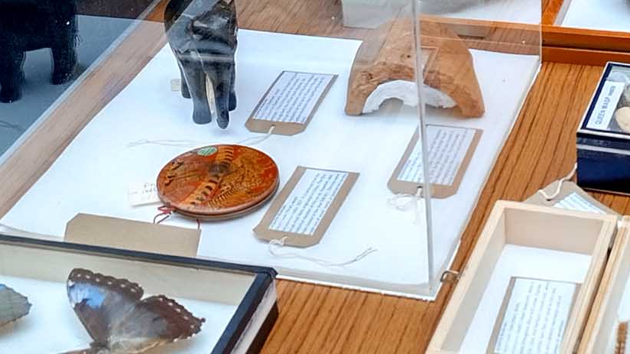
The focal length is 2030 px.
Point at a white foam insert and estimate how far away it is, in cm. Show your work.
Position in the image: (316, 147)
Endpoints: (20, 156), (495, 160)
Size in the image = sqrt((495 - 20)^2 + (160 - 156)^2) = 475 px
Physical size ≈ 32.0 cm
Distance = focal length * physical size / size in the image = 2030 * 32.0 / 475 = 136.8 cm
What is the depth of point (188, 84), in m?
1.402
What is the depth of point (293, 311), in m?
1.277
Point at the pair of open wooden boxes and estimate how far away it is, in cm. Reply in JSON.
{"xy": [593, 314], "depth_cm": 120.0}
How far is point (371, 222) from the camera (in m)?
1.314
